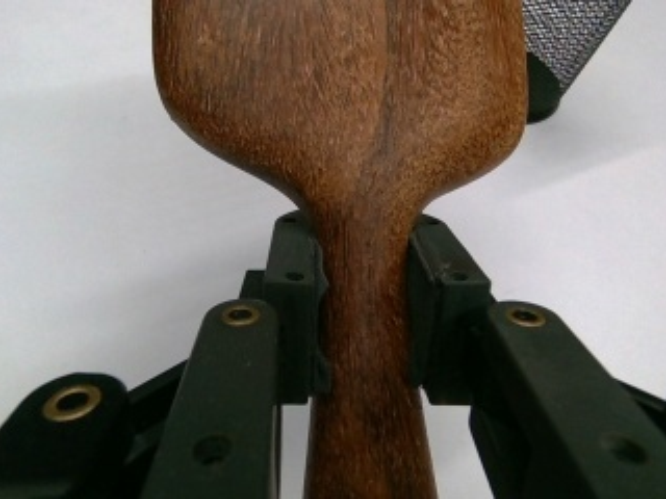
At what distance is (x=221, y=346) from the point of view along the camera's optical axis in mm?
61

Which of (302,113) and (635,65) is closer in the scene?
(302,113)

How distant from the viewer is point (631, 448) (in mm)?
47

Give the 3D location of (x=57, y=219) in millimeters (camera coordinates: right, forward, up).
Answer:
(-121, 195, 13)

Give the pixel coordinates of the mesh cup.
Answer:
(567, 40)

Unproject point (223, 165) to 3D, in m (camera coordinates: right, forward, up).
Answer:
(-0.055, 0.228, 0.043)

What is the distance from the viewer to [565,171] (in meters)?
0.266

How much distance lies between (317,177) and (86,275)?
0.146 meters

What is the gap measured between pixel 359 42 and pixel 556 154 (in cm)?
23.4

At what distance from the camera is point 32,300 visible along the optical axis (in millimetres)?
174

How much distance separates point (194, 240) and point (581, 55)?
0.231m

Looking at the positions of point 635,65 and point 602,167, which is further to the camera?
point 635,65

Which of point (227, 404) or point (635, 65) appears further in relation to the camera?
point (635, 65)

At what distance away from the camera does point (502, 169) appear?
0.258 metres

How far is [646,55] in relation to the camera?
14.01 inches

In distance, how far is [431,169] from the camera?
8.1 centimetres

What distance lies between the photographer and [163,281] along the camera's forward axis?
187 mm
